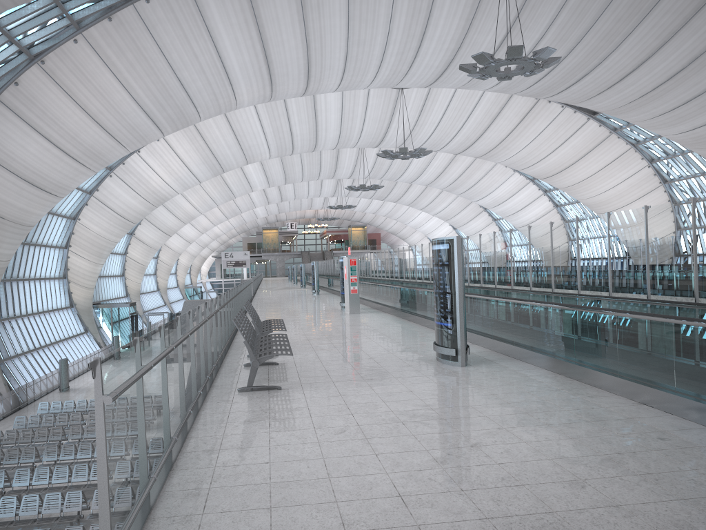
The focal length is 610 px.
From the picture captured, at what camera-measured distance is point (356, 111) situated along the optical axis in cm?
4604

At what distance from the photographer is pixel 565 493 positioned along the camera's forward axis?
389 cm

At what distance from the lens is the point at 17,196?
28.7 m

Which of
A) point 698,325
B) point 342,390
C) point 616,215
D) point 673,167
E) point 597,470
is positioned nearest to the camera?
point 597,470

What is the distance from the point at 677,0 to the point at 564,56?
5497 millimetres

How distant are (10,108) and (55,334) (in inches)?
809

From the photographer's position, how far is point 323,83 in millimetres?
33006

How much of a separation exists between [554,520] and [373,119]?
4553 centimetres

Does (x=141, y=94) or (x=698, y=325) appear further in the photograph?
(x=141, y=94)

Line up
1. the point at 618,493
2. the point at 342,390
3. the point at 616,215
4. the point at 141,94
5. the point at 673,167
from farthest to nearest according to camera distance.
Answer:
1. the point at 673,167
2. the point at 141,94
3. the point at 616,215
4. the point at 342,390
5. the point at 618,493

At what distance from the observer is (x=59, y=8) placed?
22.3 meters

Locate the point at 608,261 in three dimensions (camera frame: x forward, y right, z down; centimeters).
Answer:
(959, 401, -6)

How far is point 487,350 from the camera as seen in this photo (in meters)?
10.4

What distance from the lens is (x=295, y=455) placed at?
4.88 meters

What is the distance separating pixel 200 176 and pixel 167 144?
222 inches

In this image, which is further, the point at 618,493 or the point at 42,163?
the point at 42,163

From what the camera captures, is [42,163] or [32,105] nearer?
[32,105]

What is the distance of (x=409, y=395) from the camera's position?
7.01 metres

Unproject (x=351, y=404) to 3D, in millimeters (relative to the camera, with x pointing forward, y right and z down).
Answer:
(6626, -19, 1513)

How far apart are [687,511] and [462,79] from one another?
33654 millimetres

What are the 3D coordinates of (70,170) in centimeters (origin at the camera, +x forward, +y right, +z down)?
(2998, -1384, -461)

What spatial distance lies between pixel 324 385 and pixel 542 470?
3.85 metres

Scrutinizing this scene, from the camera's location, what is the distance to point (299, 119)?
45675mm
